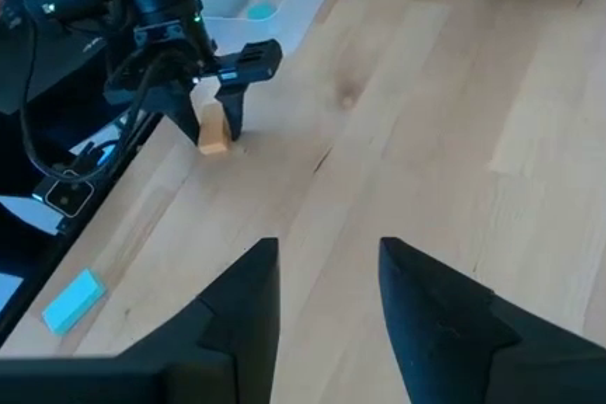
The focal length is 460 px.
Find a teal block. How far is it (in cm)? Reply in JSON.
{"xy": [70, 306], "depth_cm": 44.5}
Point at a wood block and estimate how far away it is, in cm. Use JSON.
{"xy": [213, 140], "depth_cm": 47.9}
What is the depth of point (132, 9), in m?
0.368
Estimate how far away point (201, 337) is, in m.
0.061
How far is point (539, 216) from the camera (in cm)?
34.9
